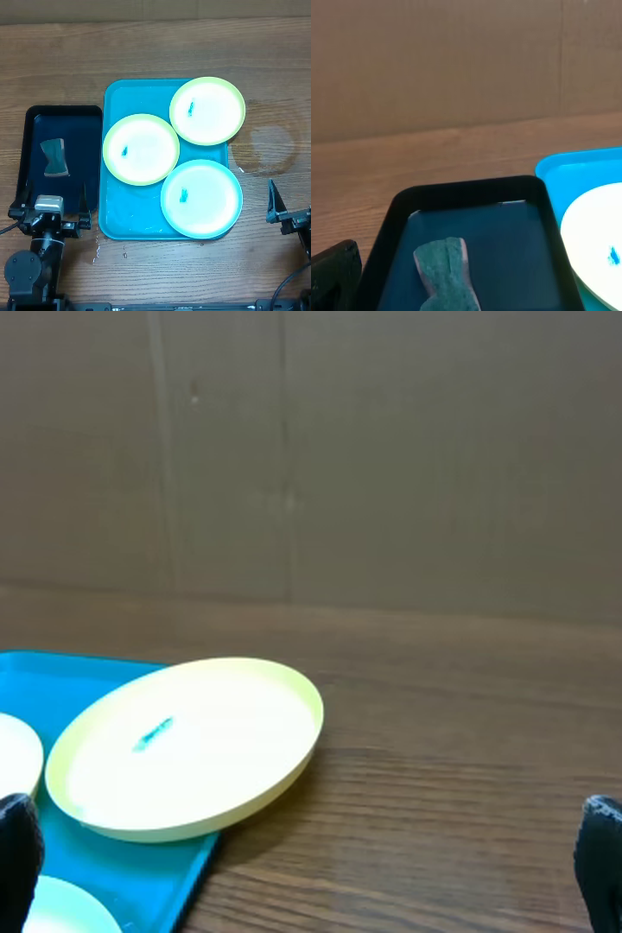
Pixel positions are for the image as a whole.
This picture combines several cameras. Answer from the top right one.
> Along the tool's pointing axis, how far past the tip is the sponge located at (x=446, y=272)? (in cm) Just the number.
11.5
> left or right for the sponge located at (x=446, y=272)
left
